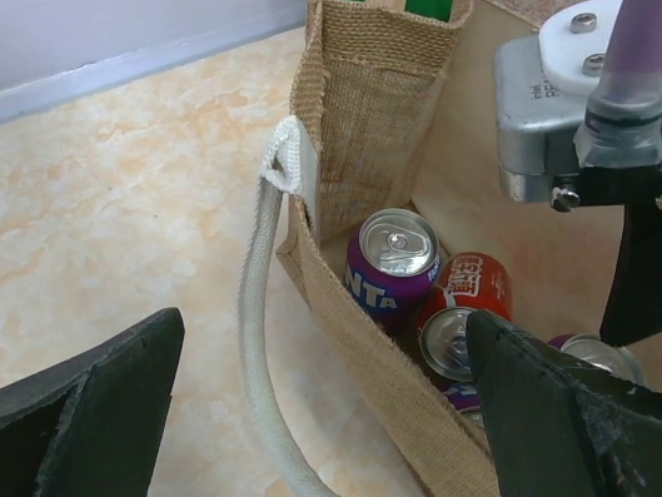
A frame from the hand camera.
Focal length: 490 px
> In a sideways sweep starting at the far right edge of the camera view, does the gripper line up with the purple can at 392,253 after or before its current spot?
before
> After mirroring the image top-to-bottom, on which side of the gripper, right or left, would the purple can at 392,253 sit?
right
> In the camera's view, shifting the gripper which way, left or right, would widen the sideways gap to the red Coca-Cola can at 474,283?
left
